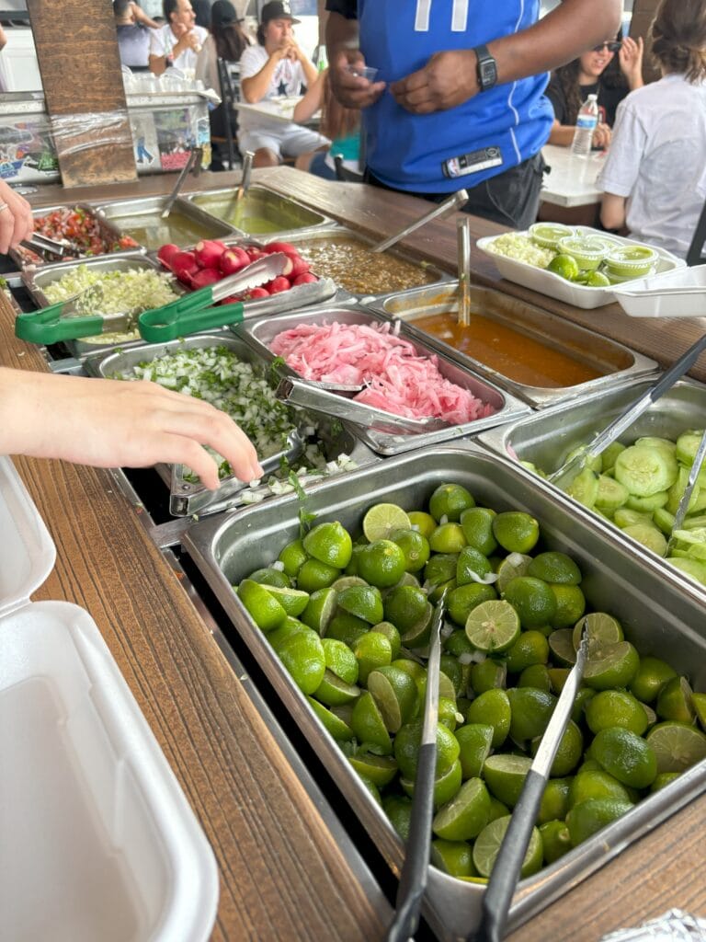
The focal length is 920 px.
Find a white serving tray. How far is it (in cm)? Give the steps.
Pixel: (561, 282)
Edges: (499, 271), (683, 266)
Size in pixels = √((683 − 499)² + (271 − 266)²) = 184 px
Real size ≈ 20.6 cm
Depth = focal length × real size ÷ size in pixels = 920 × 20.6 ÷ 184 = 103.0 cm
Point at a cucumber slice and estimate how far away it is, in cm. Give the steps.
Pixel: (645, 470)
Edges: (616, 467), (677, 474)
Size in pixels = √((677 − 616)² + (474 − 467)²) = 61 px
Real size ≈ 5.4 cm
Depth = focal length × real size ÷ size in pixels = 920 × 5.4 ÷ 61 = 81.4 cm
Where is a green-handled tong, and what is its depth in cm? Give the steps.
Pixel: (156, 318)
Edges: (17, 336), (282, 271)
Size in pixels = √((282 − 17)² + (336 − 271)²) = 273 px
Real size ≈ 28.0 cm
Depth = focal length × real size ÷ size in pixels = 920 × 28.0 ÷ 273 = 94.4 cm
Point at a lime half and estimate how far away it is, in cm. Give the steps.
Pixel: (493, 626)
Edges: (468, 637), (517, 614)
Size in pixels = √((517 − 468)² + (637 − 614)²) = 54 px
Real size ≈ 4.0 cm
Depth = focal length × real size ÷ size in pixels = 920 × 4.0 ÷ 54 = 68.1 cm
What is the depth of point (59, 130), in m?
1.419
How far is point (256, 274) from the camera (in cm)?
104.1
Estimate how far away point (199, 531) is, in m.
0.697
